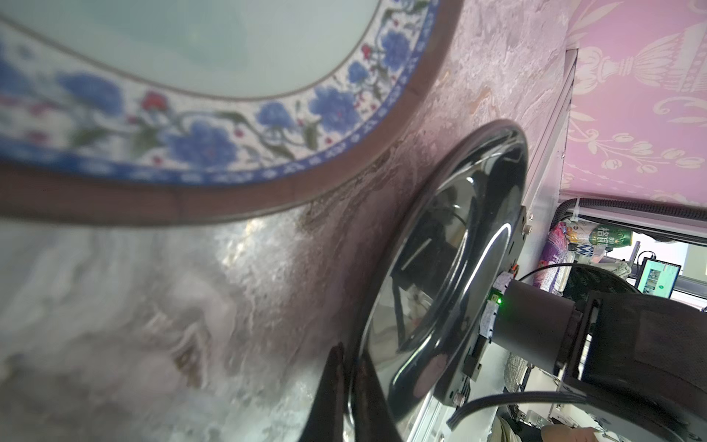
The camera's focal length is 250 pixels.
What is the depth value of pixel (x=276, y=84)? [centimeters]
Around 6.1 cm

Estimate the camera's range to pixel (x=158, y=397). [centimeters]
Around 6.1 cm

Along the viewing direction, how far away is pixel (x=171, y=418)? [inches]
Around 2.5 in

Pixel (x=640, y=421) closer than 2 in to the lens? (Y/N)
N

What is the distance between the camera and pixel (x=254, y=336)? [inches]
Around 3.0 in

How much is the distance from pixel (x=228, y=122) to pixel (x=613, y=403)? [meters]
Around 0.263 m

